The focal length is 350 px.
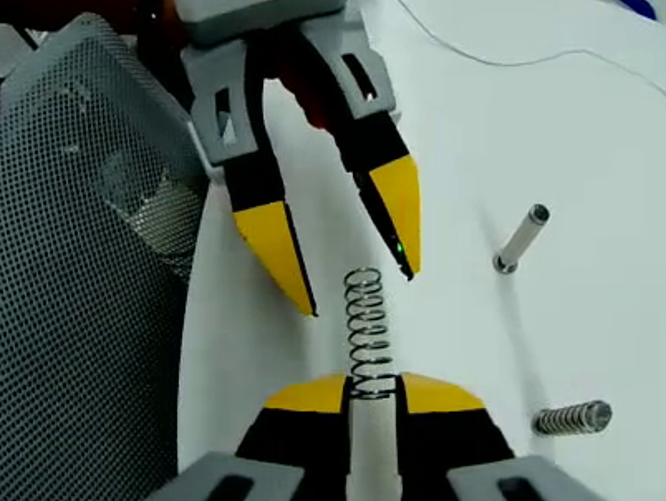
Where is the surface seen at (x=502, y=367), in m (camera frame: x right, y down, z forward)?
(0.094, 0.070, 0.176)

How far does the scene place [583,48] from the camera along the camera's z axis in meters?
0.346

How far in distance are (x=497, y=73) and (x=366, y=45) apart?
0.817 feet

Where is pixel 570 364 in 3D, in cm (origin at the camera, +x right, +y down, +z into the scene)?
(14.0, 7.4, 16.9)

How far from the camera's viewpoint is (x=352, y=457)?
162 mm

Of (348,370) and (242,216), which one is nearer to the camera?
(242,216)

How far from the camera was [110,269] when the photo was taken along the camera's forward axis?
0.190 m

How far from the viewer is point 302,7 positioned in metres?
0.128

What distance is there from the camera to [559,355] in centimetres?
17.3

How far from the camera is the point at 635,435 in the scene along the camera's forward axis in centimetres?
13.6

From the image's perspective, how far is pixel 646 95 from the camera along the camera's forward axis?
0.963 feet

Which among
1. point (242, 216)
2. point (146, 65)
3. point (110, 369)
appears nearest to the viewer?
point (242, 216)

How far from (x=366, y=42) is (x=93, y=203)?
18.7cm

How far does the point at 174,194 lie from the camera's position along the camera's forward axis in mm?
251

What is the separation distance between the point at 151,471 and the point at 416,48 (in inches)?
18.01

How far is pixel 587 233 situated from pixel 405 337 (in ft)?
0.524

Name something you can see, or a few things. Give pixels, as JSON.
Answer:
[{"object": "spring", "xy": [366, 332]}]

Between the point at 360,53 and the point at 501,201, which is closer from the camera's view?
the point at 360,53
